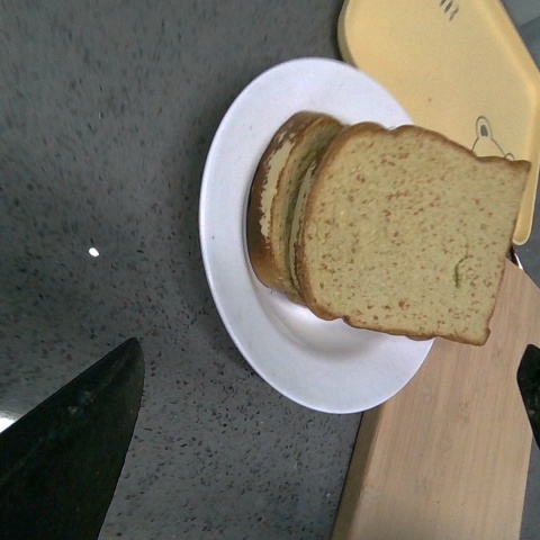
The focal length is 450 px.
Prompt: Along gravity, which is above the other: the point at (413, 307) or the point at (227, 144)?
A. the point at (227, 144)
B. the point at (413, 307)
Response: B

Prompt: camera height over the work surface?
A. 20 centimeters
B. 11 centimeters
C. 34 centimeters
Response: A

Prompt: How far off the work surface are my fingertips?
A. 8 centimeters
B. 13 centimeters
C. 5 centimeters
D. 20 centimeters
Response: B

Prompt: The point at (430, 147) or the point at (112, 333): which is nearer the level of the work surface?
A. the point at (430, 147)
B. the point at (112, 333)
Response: B

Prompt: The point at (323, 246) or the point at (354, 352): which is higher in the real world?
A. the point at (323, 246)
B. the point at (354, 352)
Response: A

